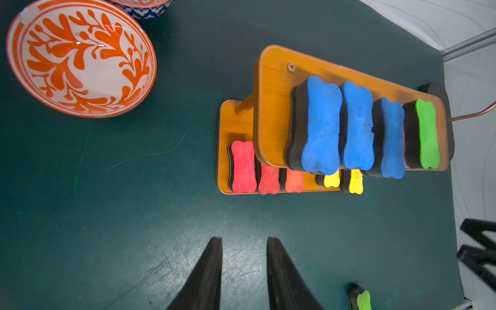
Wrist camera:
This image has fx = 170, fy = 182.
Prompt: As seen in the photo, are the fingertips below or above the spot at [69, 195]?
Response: below

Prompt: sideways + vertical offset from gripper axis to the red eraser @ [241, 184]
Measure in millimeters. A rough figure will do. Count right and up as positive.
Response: -5, -63

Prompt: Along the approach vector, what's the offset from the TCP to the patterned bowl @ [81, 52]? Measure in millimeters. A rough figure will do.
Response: 157

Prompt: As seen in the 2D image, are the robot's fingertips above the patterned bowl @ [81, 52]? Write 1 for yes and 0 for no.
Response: 0

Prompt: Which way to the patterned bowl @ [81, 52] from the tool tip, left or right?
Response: left

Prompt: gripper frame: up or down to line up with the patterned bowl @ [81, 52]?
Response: up

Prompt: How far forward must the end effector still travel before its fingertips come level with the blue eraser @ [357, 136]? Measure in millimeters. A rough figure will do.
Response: 72

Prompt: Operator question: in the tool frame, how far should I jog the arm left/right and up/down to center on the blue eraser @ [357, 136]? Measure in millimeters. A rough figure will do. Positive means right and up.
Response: 94, 32

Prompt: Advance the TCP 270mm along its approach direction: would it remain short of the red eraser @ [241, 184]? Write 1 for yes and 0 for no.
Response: 0

